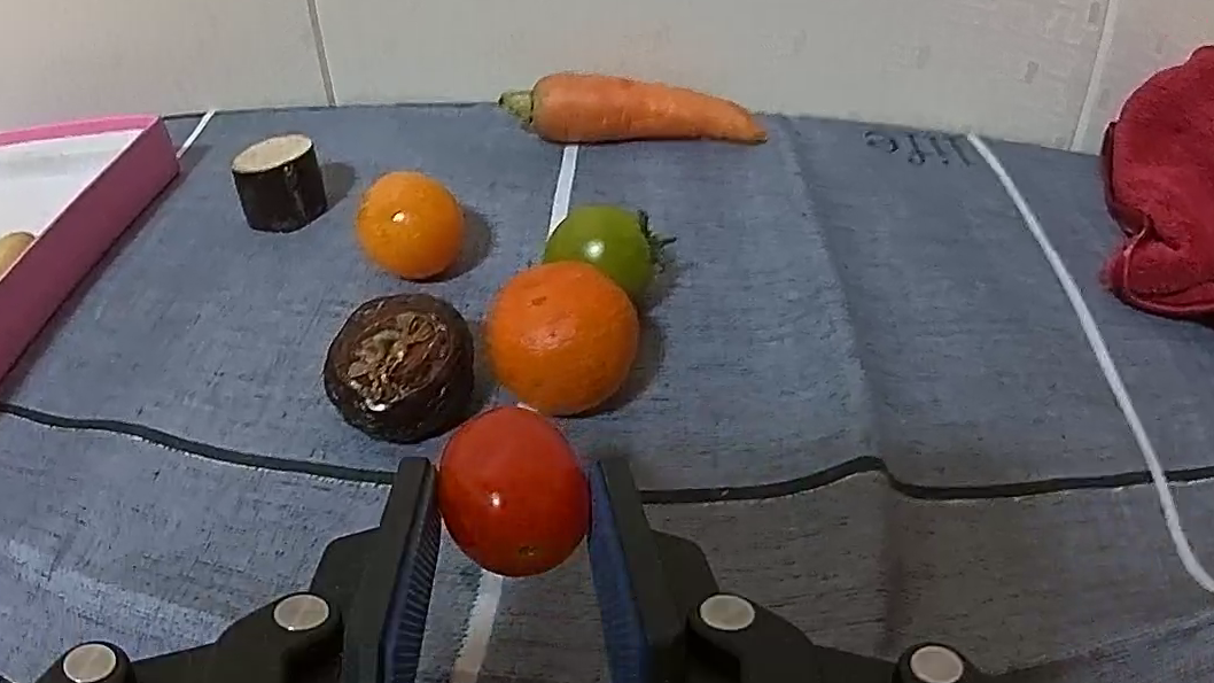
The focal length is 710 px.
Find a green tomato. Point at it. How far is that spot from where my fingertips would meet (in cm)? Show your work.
Where the fingertips would meet: pixel (518, 484), depth ≈ 12.9 cm
Green tomato: pixel (599, 237), depth ≈ 19.6 cm
Ahead = object depth − fingertip depth = 19.6 − 12.9 = 6.7 cm
Right of the fingertips ≈ 2.3 cm
Down from the fingertips ≈ -5.1 cm
Distance = √(ahead² + right² + down²) = √(6.7² + 2.3² + (-5.1)²) = 8.7 cm
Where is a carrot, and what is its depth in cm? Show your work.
Pixel: (568, 107)
Edges: (505, 107), (742, 107)
Apparent size = 742 − 505 = 237 px
Physical size ≈ 10.1 cm
Depth = focal length × physical size / apparent size = 710 × 10.1 / 237 = 30.3 cm
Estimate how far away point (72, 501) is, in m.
0.168
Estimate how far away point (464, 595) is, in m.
0.147
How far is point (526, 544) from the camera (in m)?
0.109
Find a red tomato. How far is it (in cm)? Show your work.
Pixel: (511, 480)
Edges: (467, 421), (557, 565)
Apparent size = √((557 − 467)² + (565 − 421)²) = 170 px
Physical size ≈ 2.9 cm
Depth = focal length × physical size / apparent size = 710 × 2.9 / 170 = 12.1 cm
